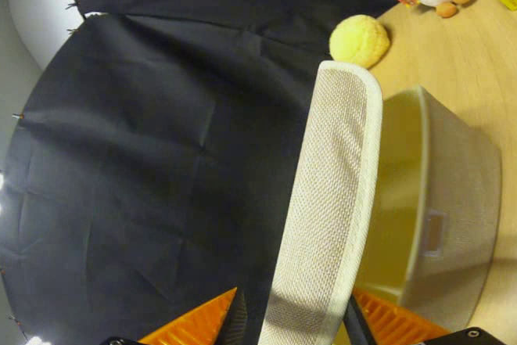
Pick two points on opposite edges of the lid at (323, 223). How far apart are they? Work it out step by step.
Physical size ≈ 4.3 cm
Edge pixels: (287, 215), (367, 233)
Size in the image = √((367 - 287)² + (233 - 215)²) = 82 px
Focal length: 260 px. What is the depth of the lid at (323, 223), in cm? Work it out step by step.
Depth = focal length × physical size / size in the image = 260 × 4.3 / 82 = 13.6 cm
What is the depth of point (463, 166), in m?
0.195
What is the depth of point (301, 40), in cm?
91.9
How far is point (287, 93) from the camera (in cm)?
101.2
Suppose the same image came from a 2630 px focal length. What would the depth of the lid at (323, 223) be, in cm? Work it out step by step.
Depth = focal length × physical size / size in the image = 2630 × 4.3 / 82 = 137.9 cm
